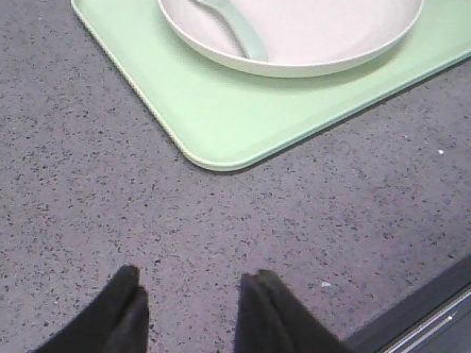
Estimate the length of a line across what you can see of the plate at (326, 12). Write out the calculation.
Real size: about 20.2 cm
Opposite edges: (164, 15), (419, 15)
Apparent size = 419 - 164 = 255 px
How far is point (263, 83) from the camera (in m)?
0.41
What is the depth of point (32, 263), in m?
0.32
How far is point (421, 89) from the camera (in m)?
0.40
